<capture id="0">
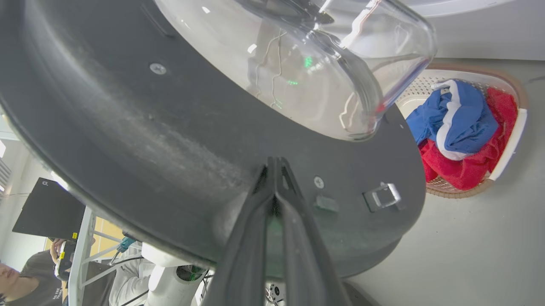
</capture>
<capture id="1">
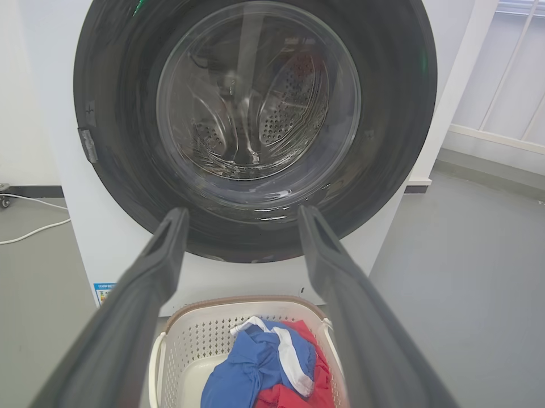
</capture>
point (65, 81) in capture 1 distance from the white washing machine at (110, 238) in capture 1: 264 millimeters
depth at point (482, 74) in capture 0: 346 millimeters
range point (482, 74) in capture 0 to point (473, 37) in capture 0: 81 millimeters
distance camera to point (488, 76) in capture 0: 340 millimeters
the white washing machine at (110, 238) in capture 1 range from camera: 479 millimeters
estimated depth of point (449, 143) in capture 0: 378 millimeters
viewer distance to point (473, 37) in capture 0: 368 millimeters
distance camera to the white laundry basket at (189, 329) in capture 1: 524 millimeters
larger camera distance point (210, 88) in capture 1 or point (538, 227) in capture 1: point (538, 227) in capture 1
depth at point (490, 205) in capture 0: 418 millimeters
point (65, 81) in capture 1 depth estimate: 340 millimeters
